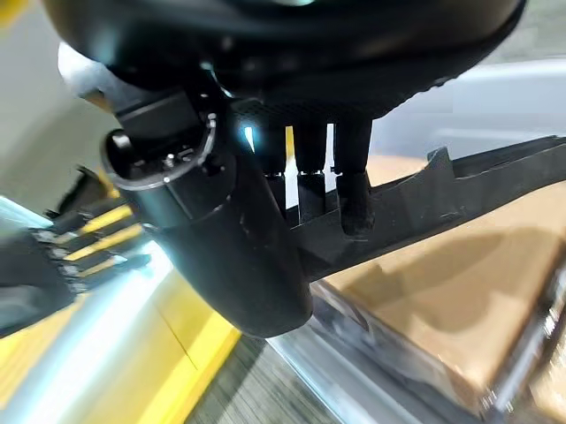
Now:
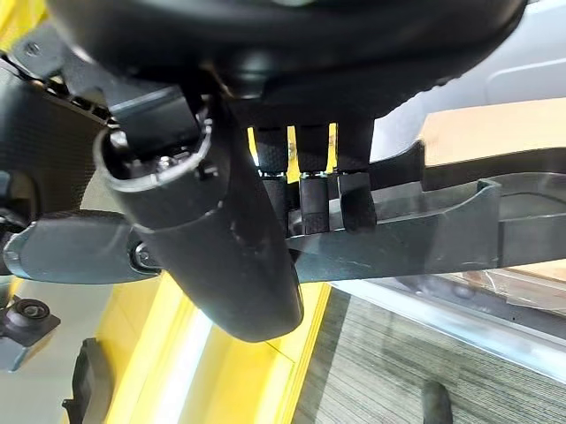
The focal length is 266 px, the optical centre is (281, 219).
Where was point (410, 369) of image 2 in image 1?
[308, 407]
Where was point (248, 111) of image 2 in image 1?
on the gripper
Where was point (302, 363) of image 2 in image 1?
[200, 374]
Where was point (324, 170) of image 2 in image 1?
moved
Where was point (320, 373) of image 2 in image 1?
[226, 388]
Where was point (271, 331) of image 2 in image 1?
on the gripper
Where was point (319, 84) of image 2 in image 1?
on the gripper
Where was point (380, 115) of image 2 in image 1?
on the gripper
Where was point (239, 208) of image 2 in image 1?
on the gripper
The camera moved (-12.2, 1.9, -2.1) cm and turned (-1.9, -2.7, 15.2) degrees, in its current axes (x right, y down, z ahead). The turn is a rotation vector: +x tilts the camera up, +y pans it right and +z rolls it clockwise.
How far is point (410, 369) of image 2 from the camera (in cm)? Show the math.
Same point in image 1: (308, 407)
Lens distortion: small
Without the rotation = (308, 407) rotated by (1.9, 2.7, -15.2) degrees = (367, 381)
Disparity in x = 367 − 410 = -43 px
Pixels from centre = 367 − 281 = 86 px
Depth = (focal length × move right − pixels from centre × move ahead) / disparity = (266 × (-12.2) − 86 × (-2.1)) / (-43) = (-3245.2 − (-180.6)) / (-43) = -3064.6 / (-43) = 71.3 cm
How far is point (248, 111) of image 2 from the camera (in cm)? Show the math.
Same point in image 1: it moves with the camera, so can't triangulate
Depth ≈ 7.4 cm
